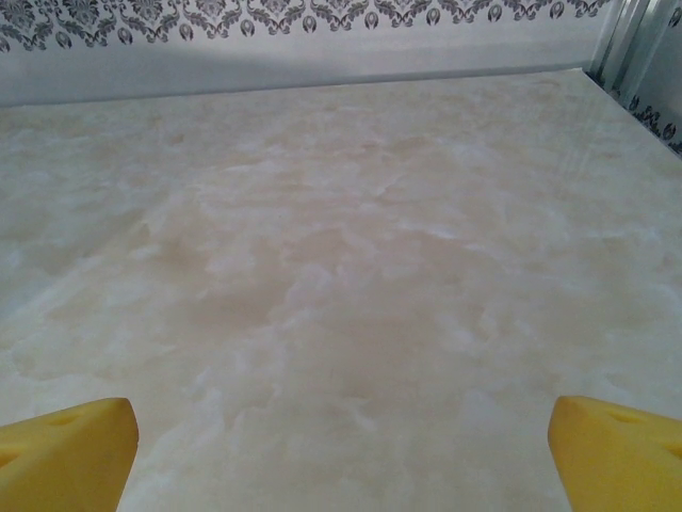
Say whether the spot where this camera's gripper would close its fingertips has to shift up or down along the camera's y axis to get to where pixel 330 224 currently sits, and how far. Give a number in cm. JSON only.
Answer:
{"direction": "up", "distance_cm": 5.7}

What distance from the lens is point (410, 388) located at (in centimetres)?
18.1

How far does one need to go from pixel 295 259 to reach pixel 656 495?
193 mm

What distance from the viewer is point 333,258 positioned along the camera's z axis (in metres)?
0.238

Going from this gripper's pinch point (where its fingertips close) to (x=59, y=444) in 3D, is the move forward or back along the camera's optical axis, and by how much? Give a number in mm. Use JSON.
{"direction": "back", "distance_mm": 23}

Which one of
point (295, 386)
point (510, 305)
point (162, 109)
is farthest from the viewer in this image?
point (162, 109)

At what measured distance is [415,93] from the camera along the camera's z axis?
1.248ft

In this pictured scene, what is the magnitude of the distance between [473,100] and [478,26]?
10.1 centimetres

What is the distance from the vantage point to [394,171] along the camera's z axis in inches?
11.64

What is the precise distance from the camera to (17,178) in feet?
1.021

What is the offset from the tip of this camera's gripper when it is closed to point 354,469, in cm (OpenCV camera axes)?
(0.4, 4.4, 6.6)

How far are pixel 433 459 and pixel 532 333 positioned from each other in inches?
3.10

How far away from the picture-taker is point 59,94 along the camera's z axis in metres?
0.431

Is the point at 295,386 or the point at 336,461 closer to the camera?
the point at 336,461

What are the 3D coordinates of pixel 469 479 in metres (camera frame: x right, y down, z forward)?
(0.048, 0.081, 0.155)

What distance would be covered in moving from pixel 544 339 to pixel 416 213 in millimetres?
106

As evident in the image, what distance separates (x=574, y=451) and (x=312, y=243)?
18.1cm

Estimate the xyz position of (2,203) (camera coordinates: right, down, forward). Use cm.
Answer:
(-23.7, -4.0, 29.0)

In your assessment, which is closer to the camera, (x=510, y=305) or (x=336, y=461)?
(x=336, y=461)

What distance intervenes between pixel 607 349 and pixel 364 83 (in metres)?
0.346

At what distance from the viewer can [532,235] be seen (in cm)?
24.4

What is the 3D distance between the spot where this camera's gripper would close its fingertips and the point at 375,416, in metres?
0.086

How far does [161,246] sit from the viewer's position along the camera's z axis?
252mm

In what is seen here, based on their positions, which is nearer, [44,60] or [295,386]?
[295,386]

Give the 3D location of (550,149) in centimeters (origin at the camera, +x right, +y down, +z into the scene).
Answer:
(15.4, -8.1, 30.6)

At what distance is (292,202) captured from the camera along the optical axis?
0.276m

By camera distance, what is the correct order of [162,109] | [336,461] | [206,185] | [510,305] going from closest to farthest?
[336,461] < [510,305] < [206,185] < [162,109]
